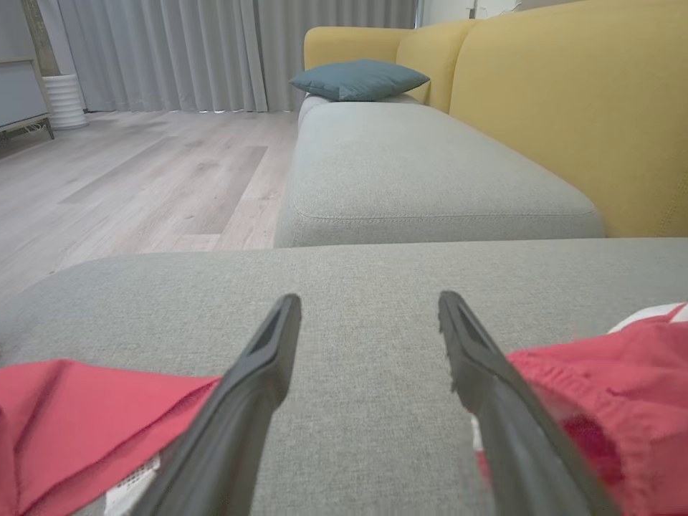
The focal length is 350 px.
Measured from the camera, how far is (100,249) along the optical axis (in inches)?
44.19

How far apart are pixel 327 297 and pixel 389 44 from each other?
2662mm

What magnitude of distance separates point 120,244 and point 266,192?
1.995 ft

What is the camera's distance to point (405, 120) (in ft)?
3.446

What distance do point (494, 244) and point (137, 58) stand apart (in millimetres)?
3864

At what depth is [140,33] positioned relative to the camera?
3.113 m

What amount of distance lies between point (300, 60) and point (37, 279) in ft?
9.819

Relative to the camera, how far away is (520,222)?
543mm

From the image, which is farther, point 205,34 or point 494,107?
point 205,34

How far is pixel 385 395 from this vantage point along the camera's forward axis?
0.648 ft

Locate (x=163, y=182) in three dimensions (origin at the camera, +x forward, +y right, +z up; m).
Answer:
(1.681, -0.834, 0.349)

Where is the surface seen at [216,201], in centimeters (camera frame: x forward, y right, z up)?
(147.1, -51.5, 22.8)

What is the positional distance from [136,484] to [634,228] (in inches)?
28.84

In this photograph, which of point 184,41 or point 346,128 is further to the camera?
point 184,41

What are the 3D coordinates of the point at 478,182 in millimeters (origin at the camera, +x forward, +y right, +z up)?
(593, 231, 130)

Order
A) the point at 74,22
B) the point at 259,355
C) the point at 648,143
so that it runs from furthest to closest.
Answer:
the point at 74,22 → the point at 648,143 → the point at 259,355

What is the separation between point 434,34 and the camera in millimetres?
1646

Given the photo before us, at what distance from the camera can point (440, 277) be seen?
30.7 centimetres

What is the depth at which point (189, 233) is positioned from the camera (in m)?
1.220

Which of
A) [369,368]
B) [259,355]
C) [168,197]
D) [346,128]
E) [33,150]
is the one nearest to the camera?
[259,355]

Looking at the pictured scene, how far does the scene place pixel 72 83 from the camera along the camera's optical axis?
2638 mm

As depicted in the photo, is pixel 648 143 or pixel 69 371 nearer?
pixel 69 371

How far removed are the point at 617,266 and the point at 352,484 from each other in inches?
12.60
